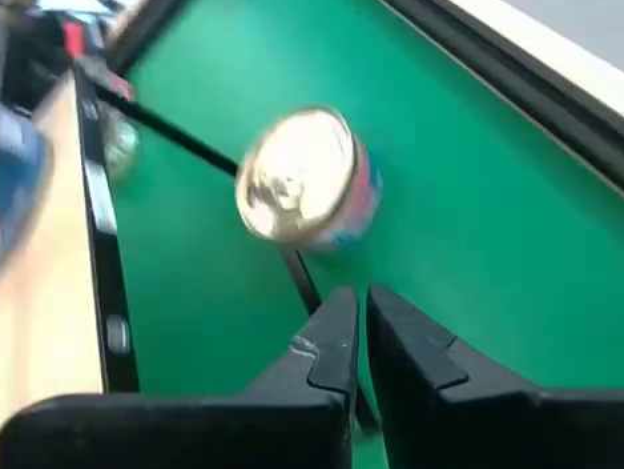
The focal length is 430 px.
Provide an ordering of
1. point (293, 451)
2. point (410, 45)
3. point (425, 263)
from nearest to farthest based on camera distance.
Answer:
point (293, 451)
point (425, 263)
point (410, 45)

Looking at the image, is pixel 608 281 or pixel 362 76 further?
pixel 362 76

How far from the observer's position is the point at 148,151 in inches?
19.93

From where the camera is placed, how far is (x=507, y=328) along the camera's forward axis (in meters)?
0.21

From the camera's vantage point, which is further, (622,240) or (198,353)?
(198,353)

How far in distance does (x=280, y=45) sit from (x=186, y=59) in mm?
169

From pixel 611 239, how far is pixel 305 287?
0.18m

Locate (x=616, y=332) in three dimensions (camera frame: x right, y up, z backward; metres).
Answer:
(0.132, -0.042, -0.180)

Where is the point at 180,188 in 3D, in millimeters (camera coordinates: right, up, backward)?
(-131, 46, -436)

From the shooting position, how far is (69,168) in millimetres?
227

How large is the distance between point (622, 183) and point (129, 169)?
1.598ft

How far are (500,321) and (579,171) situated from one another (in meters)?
0.09

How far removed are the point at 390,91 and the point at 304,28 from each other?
142 millimetres

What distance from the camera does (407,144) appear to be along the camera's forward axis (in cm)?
28.1

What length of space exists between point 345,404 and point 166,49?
0.61 metres

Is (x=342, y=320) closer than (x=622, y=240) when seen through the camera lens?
Yes

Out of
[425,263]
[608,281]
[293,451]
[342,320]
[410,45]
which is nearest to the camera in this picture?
[293,451]

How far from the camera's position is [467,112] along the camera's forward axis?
0.26m

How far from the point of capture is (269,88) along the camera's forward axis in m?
0.40

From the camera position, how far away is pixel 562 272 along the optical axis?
20.1 cm

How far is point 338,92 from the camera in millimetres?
339

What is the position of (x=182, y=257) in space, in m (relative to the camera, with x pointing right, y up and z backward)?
(-0.116, -0.021, -0.393)

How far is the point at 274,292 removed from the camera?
1.018ft
